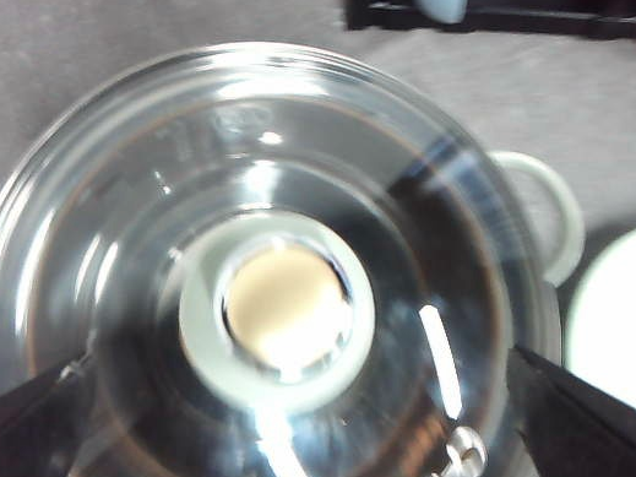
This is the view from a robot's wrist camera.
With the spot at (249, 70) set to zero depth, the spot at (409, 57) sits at 16.6 cm.
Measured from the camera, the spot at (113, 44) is 38.9 cm away.
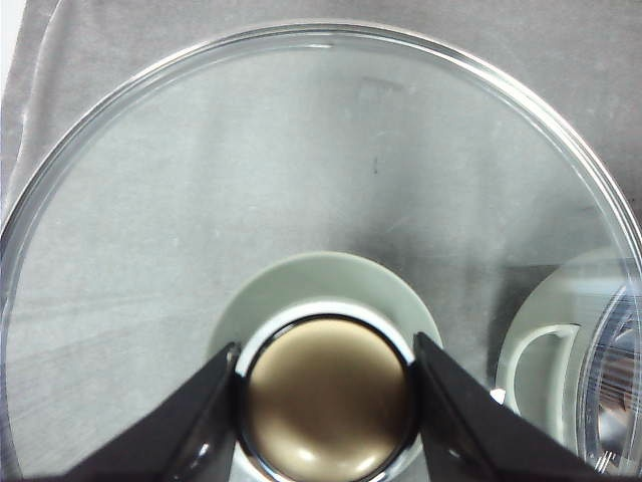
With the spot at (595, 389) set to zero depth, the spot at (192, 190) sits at 16.3 cm.
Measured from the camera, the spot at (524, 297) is 40.5 cm away.
